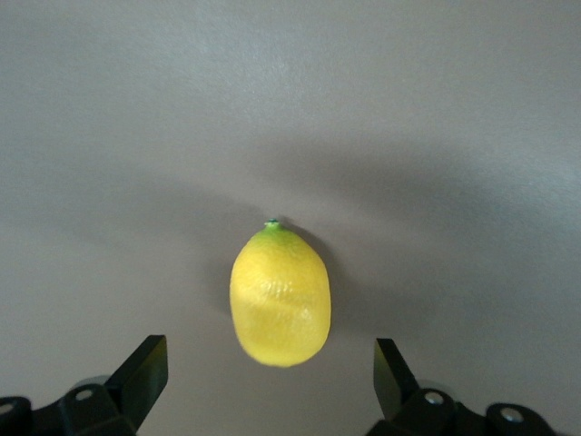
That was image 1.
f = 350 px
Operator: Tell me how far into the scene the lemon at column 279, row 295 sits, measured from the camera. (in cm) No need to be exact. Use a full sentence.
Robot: The lemon at column 279, row 295 sits 19 cm from the camera.
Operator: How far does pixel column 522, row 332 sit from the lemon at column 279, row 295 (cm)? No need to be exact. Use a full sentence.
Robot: The lemon at column 279, row 295 and pixel column 522, row 332 sit about 17 cm from each other.
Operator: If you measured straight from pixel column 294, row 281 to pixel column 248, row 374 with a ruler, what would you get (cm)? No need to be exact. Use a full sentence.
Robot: The distance separating pixel column 294, row 281 and pixel column 248, row 374 is roughly 11 cm.
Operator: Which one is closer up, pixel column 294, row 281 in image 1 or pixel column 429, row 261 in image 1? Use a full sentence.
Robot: Of pixel column 294, row 281 in image 1 and pixel column 429, row 261 in image 1, the lower depth value goes to pixel column 294, row 281 in image 1.
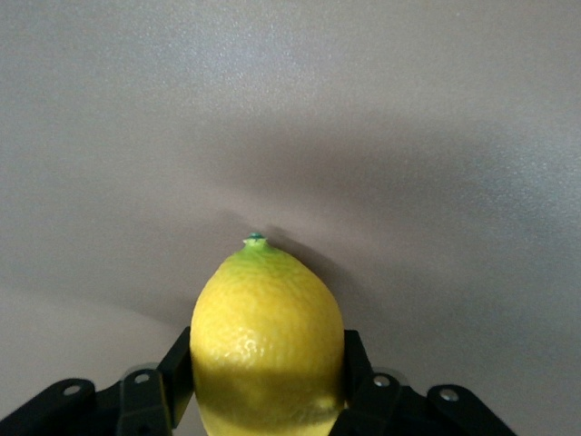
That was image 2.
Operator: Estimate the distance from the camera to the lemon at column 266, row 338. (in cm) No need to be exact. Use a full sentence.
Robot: The lemon at column 266, row 338 is at a depth of 11 cm.
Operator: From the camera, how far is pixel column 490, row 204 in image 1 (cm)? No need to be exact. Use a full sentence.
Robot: The distance between the lens and pixel column 490, row 204 in image 1 is 22 cm.
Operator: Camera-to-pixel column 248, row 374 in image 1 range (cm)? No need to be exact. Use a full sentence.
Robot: The camera's distance to pixel column 248, row 374 in image 1 comes out to 27 cm.
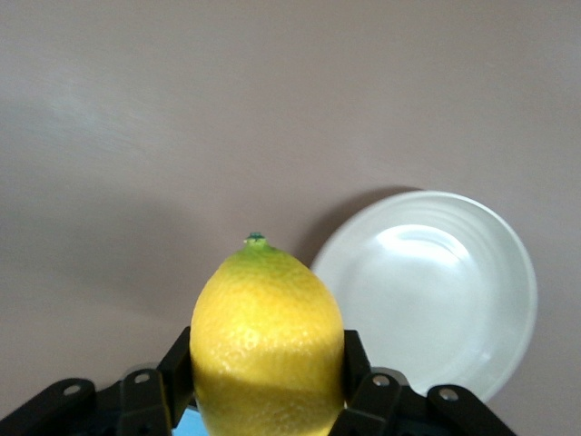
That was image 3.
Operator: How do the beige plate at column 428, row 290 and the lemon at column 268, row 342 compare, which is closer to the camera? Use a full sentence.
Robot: Of the lemon at column 268, row 342 and the beige plate at column 428, row 290, the one nearer the lens is the lemon.
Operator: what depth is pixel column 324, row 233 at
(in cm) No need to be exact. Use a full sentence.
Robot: The camera is separated from pixel column 324, row 233 by 28 cm.
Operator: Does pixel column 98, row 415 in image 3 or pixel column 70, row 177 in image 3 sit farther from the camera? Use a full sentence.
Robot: For pixel column 98, row 415 in image 3 versus pixel column 70, row 177 in image 3, the deeper object is pixel column 70, row 177 in image 3.
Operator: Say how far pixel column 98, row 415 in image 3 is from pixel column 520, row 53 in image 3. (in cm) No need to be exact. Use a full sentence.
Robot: The direct distance between pixel column 98, row 415 in image 3 and pixel column 520, row 53 in image 3 works out to 36 cm.
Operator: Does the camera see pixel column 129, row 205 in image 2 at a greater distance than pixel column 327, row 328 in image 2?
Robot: yes
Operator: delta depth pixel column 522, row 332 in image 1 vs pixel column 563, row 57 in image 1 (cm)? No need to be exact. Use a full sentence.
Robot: Relative to the camera, pixel column 522, row 332 in image 1 is deeper than pixel column 563, row 57 in image 1 by 4 cm.
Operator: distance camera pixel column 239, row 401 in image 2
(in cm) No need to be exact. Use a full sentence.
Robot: Seen from the camera, pixel column 239, row 401 in image 2 lies at a depth of 11 cm.
